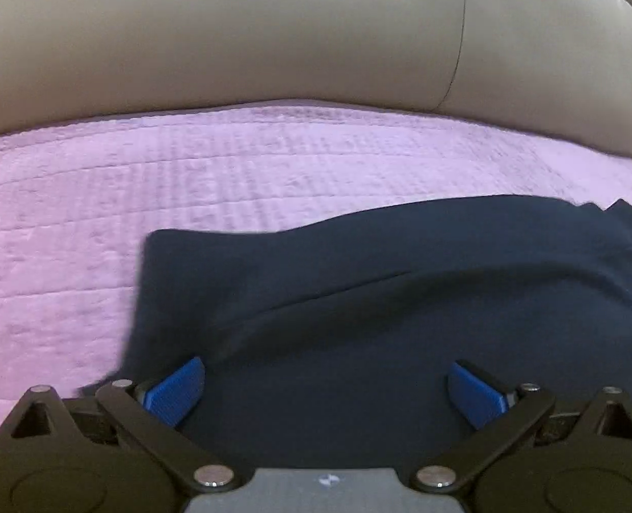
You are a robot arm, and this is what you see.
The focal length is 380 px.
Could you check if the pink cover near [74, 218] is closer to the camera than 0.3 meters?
Yes
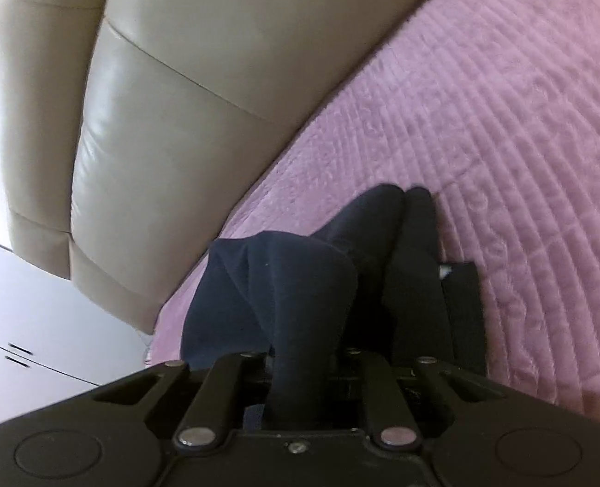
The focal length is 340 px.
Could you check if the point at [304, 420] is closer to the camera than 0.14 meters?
Yes
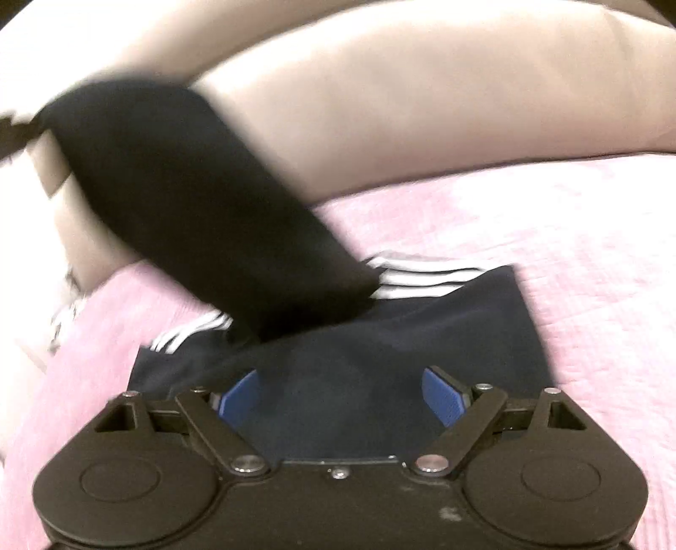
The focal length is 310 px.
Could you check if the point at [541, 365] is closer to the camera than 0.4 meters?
Yes
